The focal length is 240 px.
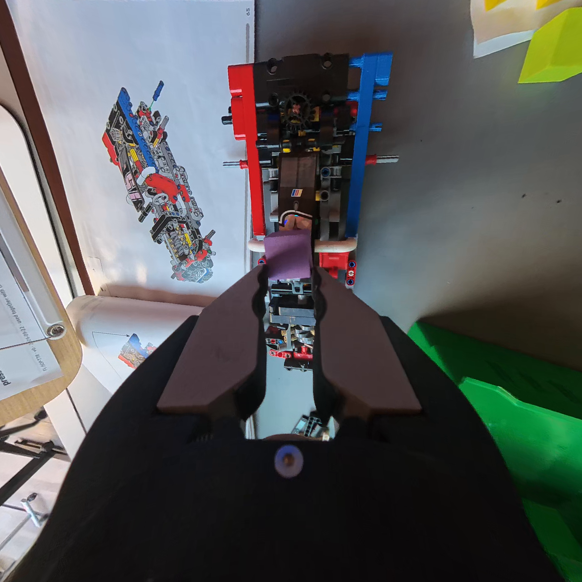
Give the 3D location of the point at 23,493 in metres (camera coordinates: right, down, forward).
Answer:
(-2.477, 1.872, 2.263)

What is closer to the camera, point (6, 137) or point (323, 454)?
point (323, 454)

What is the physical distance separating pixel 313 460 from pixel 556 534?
0.448m

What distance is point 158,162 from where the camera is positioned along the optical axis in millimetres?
220

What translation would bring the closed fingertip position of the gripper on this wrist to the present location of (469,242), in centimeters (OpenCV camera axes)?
(15.2, -2.6, 5.6)

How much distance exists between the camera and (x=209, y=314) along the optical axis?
95mm

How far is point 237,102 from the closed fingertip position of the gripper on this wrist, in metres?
0.111

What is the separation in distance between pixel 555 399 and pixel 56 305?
0.390 meters

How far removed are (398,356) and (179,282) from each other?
24.4 cm

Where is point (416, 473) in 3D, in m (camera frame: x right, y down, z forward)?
(0.025, 0.036, 0.048)

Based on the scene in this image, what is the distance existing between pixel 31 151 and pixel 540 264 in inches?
18.82

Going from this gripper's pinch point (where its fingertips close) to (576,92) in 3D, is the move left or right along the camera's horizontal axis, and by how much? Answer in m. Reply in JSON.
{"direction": "right", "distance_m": 0.189}

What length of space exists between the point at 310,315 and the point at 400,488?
0.156 meters

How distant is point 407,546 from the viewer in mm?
40

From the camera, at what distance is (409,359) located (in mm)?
77

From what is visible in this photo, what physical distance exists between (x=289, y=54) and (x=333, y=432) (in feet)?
1.280

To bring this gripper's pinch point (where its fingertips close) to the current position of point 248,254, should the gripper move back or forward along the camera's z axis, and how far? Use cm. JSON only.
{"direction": "forward", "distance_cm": 8.6}

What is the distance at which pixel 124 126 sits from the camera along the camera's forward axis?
0.213 m

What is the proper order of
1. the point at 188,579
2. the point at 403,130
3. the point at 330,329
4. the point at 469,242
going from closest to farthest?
the point at 188,579
the point at 330,329
the point at 403,130
the point at 469,242

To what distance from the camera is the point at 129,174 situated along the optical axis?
0.749 feet

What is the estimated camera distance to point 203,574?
3.7 cm

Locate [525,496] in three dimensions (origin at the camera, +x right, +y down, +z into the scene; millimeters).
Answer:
(292, 256, 304)

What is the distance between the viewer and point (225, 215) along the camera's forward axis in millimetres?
228

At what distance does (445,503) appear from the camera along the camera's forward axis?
0.145 feet

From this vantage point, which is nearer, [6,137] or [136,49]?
[136,49]

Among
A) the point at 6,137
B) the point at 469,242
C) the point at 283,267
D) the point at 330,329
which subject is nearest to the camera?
the point at 330,329
